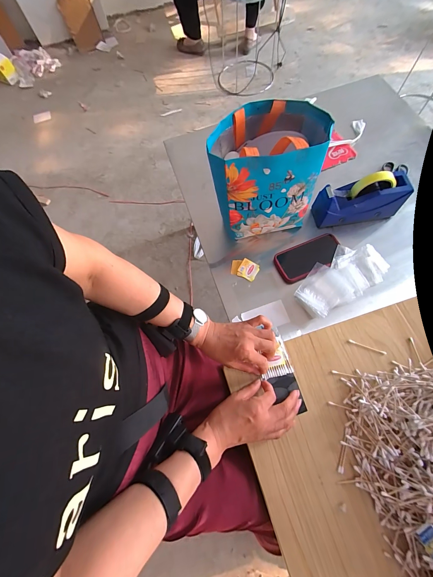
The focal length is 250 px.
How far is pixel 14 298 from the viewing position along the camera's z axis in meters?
0.187

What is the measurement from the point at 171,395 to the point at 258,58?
7.244 feet

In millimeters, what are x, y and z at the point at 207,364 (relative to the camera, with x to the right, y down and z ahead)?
(-19, 155, 516)

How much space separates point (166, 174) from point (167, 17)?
5.258ft

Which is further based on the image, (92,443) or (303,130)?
(303,130)

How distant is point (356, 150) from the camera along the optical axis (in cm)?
80.2

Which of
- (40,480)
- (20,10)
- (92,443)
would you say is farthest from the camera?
(20,10)

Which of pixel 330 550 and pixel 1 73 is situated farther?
pixel 1 73

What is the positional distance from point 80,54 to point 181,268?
1998mm

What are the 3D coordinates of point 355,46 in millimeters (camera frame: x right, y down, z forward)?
(993, -1728, 1808)

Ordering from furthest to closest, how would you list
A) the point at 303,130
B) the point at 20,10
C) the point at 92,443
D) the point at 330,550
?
the point at 20,10 > the point at 303,130 > the point at 330,550 > the point at 92,443

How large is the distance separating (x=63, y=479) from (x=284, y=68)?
7.650 ft

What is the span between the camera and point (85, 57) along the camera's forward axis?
1.894 meters

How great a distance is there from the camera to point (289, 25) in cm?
195.1

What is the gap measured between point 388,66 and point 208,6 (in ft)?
4.655

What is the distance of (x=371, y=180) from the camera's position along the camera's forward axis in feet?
1.930

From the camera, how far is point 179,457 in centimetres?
36.2

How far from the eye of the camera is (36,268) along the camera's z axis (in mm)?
207

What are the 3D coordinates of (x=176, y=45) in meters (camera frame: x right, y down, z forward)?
(-0.286, -1.759, 1.837)

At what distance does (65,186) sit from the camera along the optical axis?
144.9 cm

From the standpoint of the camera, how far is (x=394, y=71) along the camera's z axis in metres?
1.750

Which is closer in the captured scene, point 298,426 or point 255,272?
point 298,426

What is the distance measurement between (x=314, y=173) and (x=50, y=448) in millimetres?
589
